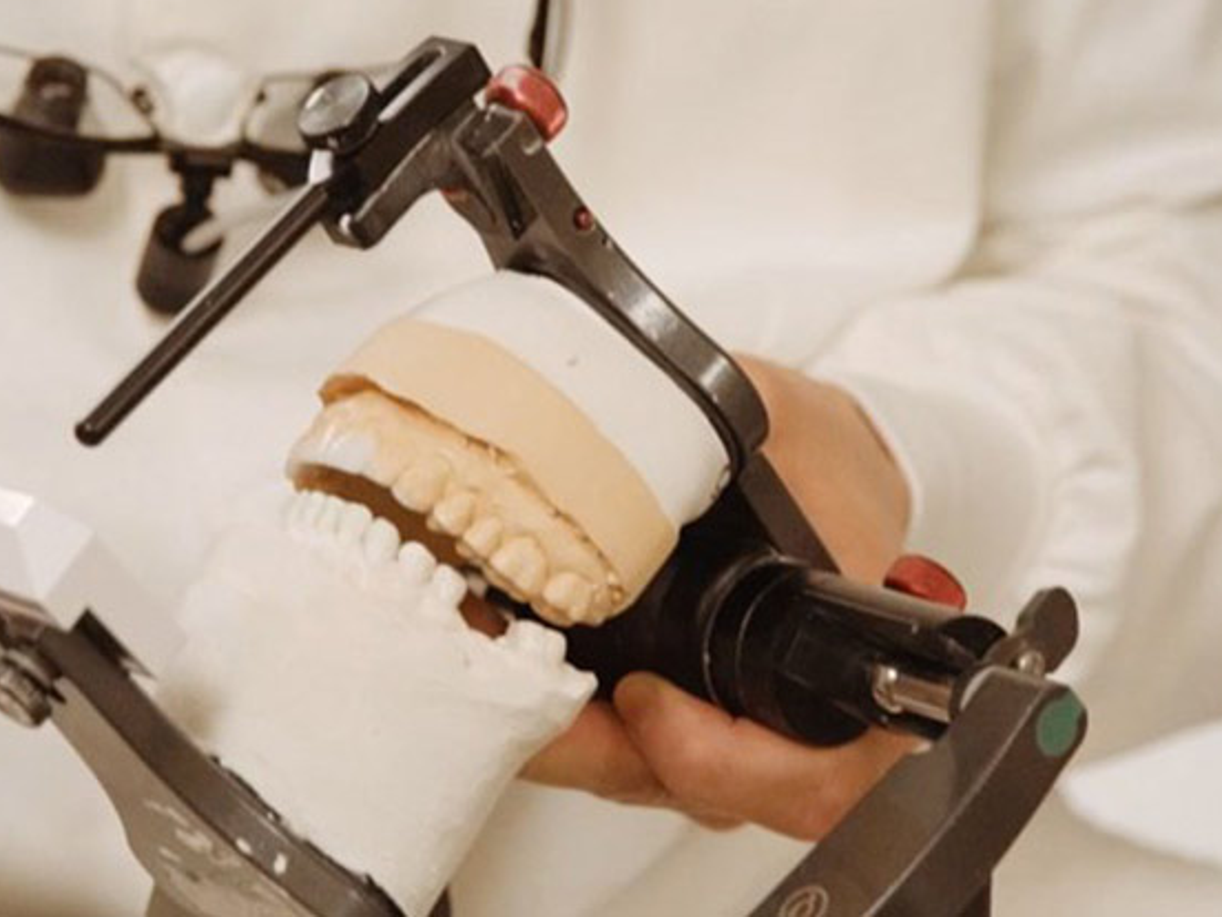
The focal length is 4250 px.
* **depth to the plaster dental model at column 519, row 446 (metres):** 0.66
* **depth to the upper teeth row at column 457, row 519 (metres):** 0.65
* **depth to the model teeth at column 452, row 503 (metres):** 0.65
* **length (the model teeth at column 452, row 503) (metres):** 0.05
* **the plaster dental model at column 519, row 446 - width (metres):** 0.06
